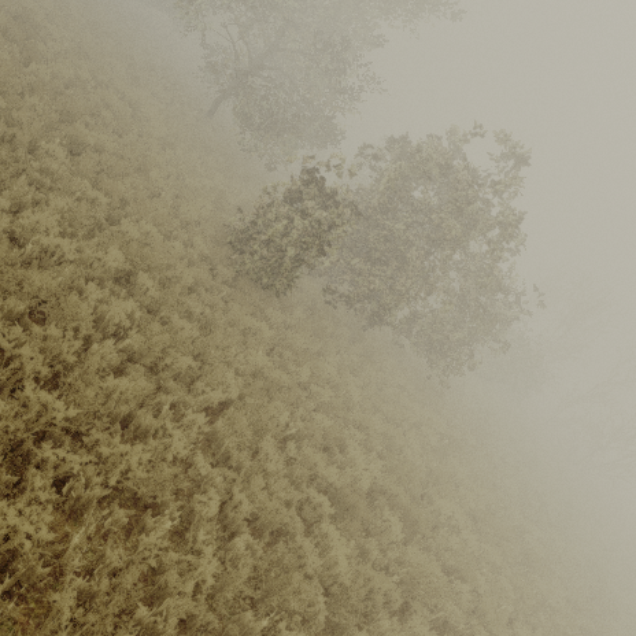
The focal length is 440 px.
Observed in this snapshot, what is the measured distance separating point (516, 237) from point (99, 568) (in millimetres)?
12219

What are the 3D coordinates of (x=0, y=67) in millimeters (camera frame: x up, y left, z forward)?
(5298, 6725, 8537)

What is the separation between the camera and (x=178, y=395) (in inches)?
266

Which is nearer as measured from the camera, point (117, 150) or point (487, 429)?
point (117, 150)

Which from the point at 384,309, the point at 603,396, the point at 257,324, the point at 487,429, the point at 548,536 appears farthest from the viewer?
the point at 603,396

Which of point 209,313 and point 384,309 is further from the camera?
point 384,309

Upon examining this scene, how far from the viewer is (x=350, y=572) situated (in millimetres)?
6335

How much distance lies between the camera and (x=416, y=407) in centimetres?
1427

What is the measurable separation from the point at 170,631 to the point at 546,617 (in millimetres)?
10500

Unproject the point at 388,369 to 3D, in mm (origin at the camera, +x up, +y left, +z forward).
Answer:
(-1778, -2427, 15811)

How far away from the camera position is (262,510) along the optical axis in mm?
6446

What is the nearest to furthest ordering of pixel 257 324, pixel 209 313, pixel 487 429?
pixel 209 313, pixel 257 324, pixel 487 429

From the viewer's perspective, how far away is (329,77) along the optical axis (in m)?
19.6

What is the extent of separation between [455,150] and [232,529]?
49.6 ft

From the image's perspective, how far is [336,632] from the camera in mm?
6298

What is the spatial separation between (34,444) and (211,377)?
2.91 meters

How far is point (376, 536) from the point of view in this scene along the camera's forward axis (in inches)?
314

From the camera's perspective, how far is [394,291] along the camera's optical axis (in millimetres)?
13671

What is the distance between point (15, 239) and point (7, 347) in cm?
288

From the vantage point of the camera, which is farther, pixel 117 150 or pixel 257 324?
pixel 117 150

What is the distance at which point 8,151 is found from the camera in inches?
300
